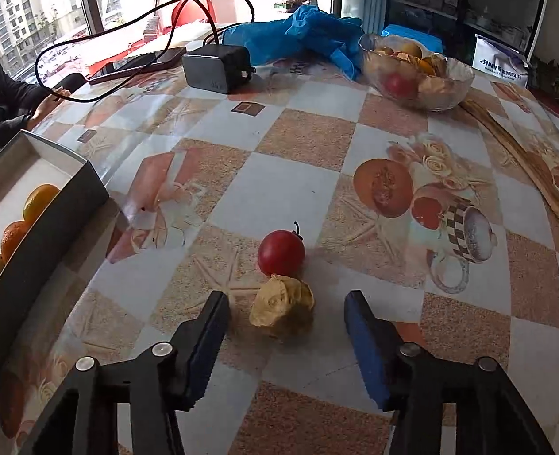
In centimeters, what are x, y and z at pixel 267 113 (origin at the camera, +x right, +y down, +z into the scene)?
(-1.1, -9.5, 21.5)

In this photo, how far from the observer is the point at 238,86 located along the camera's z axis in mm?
242

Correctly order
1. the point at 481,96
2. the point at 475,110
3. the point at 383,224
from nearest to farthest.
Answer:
the point at 383,224
the point at 475,110
the point at 481,96

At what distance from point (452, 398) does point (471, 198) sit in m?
0.149

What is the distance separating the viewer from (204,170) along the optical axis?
177 mm

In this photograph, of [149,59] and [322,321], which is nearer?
[322,321]

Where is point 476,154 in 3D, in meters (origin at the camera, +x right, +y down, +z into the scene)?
(0.169, -0.063, 0.185)

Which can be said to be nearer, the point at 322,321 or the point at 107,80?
the point at 322,321

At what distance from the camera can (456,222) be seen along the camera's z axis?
146 mm

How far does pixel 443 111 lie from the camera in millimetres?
223

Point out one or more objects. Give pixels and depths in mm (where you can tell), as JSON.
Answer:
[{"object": "patterned tablecloth", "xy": [306, 172], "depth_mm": 172}, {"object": "glass fruit bowl", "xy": [418, 72]}, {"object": "red tomato", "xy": [281, 254], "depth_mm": 119}]

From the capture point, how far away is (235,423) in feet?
0.304

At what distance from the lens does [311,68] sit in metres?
0.273

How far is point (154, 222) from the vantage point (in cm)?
15.3

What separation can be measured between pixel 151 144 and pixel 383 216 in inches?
7.21

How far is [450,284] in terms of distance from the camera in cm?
12.4

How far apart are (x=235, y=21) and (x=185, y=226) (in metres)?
1.756

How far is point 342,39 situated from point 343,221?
256mm
